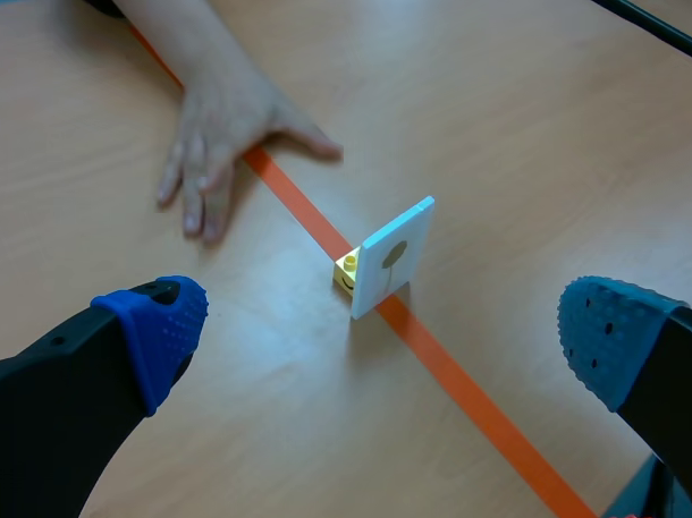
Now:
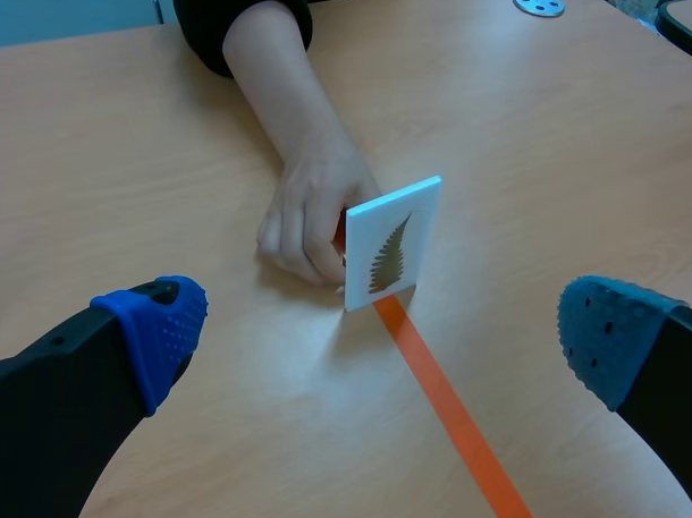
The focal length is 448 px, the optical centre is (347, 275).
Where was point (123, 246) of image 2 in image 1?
[50, 244]
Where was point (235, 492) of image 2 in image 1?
[232, 477]
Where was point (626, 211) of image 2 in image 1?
[554, 143]
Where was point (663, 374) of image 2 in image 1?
on the gripper
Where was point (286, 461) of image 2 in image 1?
[279, 435]
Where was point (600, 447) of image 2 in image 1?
hidden
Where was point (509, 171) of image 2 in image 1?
[443, 118]
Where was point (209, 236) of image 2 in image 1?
[148, 220]
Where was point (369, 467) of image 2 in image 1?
[364, 423]
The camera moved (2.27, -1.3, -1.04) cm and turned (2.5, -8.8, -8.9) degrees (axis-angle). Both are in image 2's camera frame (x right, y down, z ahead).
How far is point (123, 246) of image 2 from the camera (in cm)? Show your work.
Same point in image 1: (50, 244)
Lens distortion: small
Without the rotation = (50, 244) rotated by (-2.5, 8.8, 8.9) degrees = (147, 229)
Disparity in x = 147 - 123 = 24 px
Pixels from centre = 147 - 347 = -200 px
Depth = (focal length * move right - pixels from centre * move ahead) / disparity = (448 * 2.27 - (-200) * (-1.04)) / 24 = (1016.96 - 208) / 24 = 808.96 / 24 = 33.7 cm
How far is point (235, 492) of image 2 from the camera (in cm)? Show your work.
Same point in image 1: (232, 477)
Lens distortion: small
Without the rotation = (232, 477) rotated by (-2.5, 8.8, 8.9) degrees = (271, 479)
Disparity in x = 271 - 235 = 36 px
Pixels from centre = 271 - 347 = -76 px
Depth = (focal length * move right - pixels from centre * move ahead) / disparity = (448 * 2.27 - (-76) * (-1.04)) / 36 = (1016.96 - 79.04) / 36 = 937.92 / 36 = 26.1 cm
